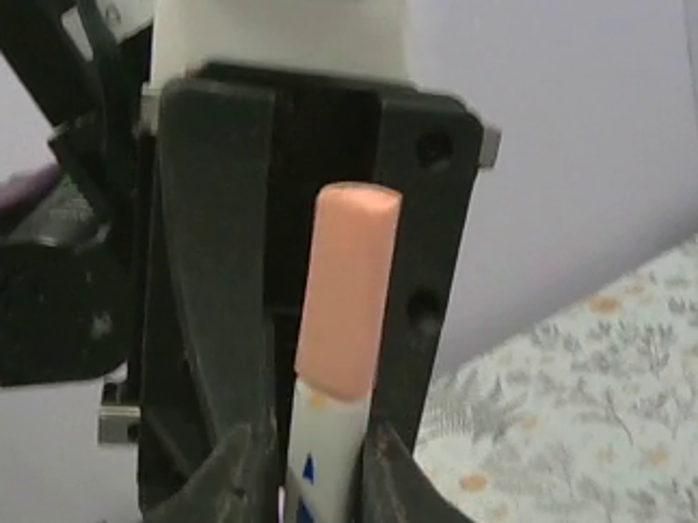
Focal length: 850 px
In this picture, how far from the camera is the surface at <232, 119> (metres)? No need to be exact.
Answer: 0.16 metres.
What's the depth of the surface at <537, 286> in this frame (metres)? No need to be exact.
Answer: 0.92 metres.
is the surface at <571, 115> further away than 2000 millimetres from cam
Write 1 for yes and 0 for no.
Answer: 0
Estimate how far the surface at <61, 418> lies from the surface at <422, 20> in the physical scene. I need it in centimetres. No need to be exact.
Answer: 48 centimetres.
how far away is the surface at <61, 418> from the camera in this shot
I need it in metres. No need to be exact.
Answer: 0.74 metres.
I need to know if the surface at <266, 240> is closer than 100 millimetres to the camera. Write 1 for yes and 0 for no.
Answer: 0
